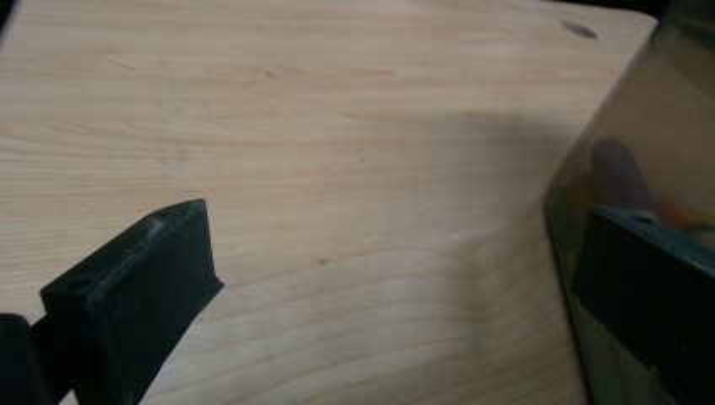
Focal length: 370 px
Between point 339,363 and point 115,53, which is nearer the lens? Answer: point 339,363
Depth reading at point 518,71? (Unit: cm) Roughly is fine. Leave out the unit. Answer: 33
Depth ordering question: point 301,272 in front of point 294,137 relative to the camera? Return a boolean. Answer: true
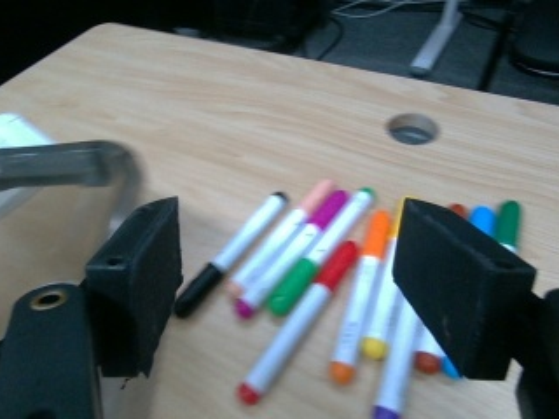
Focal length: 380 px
Between point 159,224 and point 231,28, which is nearer the lens? Answer: point 159,224
Depth reading at point 353,35? (Unit: cm) Roughly is fine. Leave out the unit. Answer: 169
Depth ordering question: point 507,318 in front of point 374,362 relative to the camera? Return a boolean. Answer: true
